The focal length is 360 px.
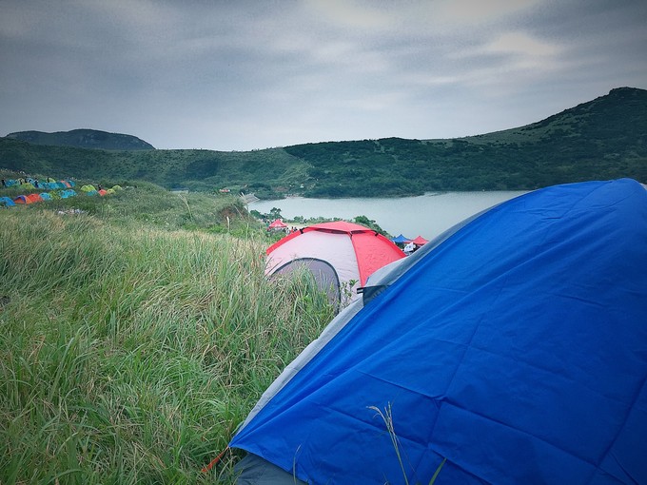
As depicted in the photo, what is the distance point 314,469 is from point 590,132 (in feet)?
74.6

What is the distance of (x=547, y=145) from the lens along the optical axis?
909 inches

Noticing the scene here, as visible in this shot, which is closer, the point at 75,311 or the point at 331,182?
the point at 75,311

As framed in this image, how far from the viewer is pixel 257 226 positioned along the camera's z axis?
6301 mm

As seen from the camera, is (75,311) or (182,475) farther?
(75,311)

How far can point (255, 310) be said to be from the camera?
3170 millimetres

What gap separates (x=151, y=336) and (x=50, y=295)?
62.7 inches

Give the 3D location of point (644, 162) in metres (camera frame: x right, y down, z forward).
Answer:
(12.07, -3.02, 13.65)

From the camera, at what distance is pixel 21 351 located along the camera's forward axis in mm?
2311

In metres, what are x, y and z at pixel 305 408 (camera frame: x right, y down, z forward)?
(-0.09, 0.84, 1.84)

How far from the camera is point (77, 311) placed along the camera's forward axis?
308 centimetres

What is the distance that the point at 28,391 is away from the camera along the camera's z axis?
2.06 metres

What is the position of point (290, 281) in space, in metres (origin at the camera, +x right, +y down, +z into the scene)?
(-0.35, 0.41, 3.84)

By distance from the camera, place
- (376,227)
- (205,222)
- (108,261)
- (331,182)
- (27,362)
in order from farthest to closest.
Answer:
(331,182) > (376,227) > (205,222) > (108,261) > (27,362)

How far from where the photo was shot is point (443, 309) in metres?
1.92

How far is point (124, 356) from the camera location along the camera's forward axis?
8.45 feet

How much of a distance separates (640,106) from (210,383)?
20.3 metres

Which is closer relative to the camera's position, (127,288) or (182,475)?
(182,475)

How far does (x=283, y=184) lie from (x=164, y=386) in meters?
36.4

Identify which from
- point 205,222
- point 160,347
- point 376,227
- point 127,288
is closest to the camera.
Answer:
point 160,347

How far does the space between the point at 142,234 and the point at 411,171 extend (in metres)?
32.4

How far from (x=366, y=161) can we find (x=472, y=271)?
135ft

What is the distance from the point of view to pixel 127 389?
7.24 ft
